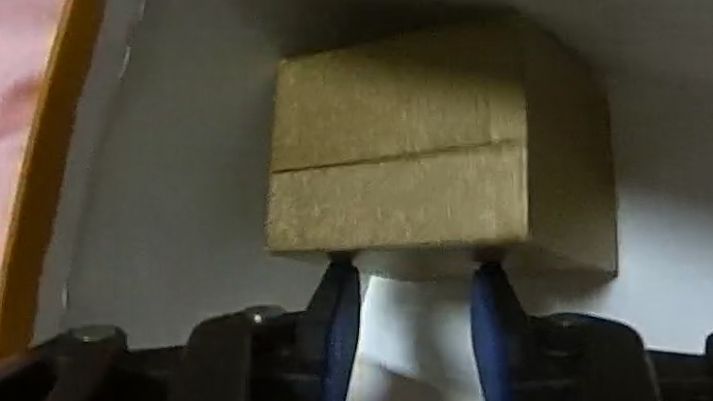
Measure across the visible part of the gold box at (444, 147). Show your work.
Real span ≈ 7.8 cm
Edges: (271, 152), (610, 144)
Span in pixels = √((610 − 271)² + (152 − 144)²) = 339 px
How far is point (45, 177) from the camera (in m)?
0.13
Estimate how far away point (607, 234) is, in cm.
17.7
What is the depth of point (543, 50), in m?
0.15
